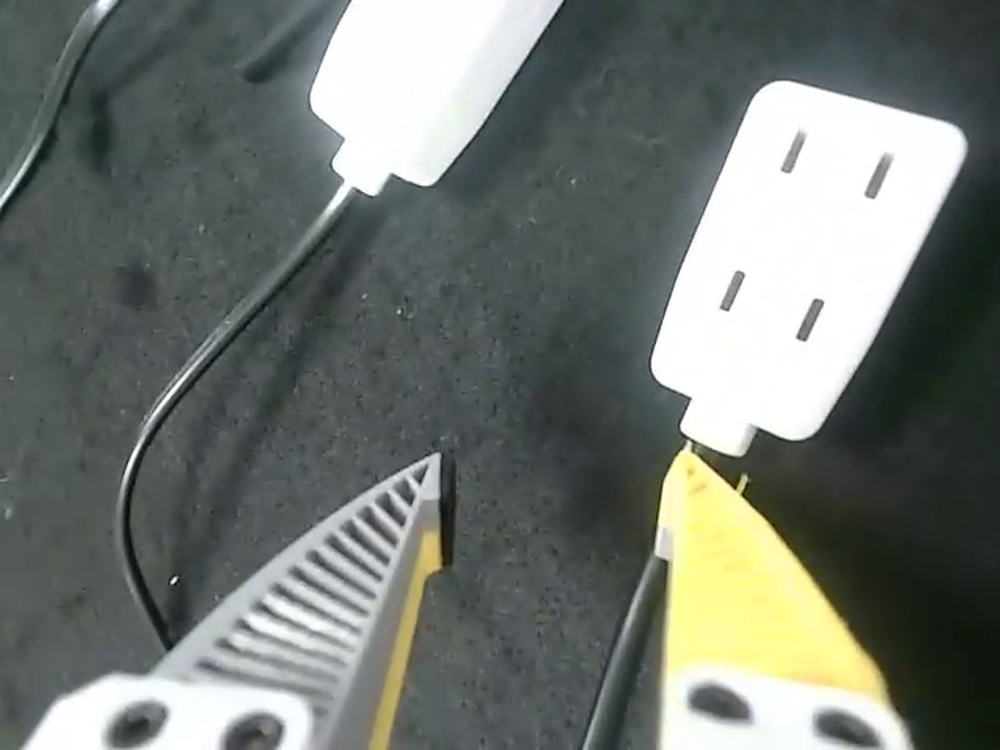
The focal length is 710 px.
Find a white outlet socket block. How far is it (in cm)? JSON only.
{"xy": [811, 258], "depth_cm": 10.5}
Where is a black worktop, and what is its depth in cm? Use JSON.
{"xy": [516, 313], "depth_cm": 14.4}
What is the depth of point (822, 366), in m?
0.11
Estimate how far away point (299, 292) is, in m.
0.16
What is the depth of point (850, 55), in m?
0.12
